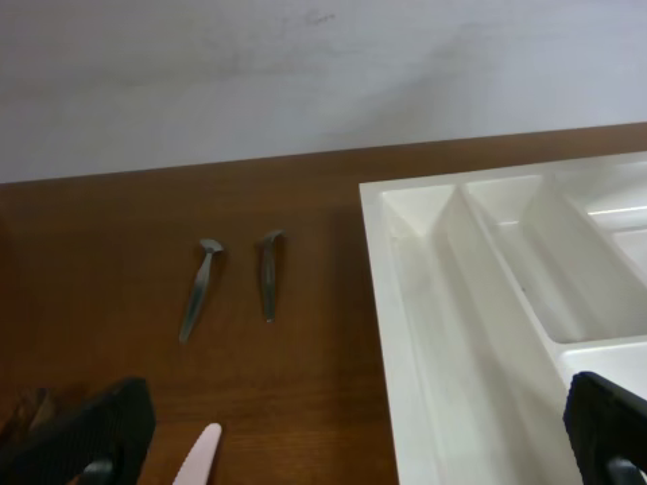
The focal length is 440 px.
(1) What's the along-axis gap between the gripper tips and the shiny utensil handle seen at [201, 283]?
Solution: About 265 mm, forward only.
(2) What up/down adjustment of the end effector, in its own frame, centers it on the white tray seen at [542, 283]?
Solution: The gripper's vertical error to the white tray seen at [542, 283], expressed in its own frame, is 116 mm down.
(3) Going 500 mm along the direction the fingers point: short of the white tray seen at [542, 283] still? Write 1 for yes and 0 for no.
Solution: 0
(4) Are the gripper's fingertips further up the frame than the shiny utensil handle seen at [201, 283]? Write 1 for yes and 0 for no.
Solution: 0.
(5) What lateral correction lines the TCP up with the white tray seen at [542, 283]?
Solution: My estimate is 149 mm right.
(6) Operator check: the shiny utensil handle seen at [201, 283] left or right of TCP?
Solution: For the shiny utensil handle seen at [201, 283], it's left.
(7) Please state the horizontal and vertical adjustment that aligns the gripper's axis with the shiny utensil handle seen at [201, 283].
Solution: The in-plane displacement from the gripper axis to the shiny utensil handle seen at [201, 283] amounts to 144 mm left and 132 mm down.
